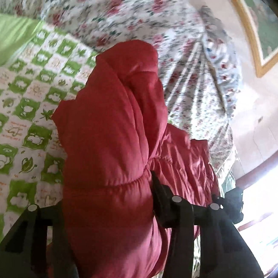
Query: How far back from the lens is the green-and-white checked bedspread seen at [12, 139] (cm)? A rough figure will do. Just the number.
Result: 12
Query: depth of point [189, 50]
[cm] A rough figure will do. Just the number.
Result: 31
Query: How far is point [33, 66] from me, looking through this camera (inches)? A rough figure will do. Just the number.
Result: 7
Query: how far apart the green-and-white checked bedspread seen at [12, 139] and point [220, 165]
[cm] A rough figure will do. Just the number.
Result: 116
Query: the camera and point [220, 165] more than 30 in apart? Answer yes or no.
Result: yes
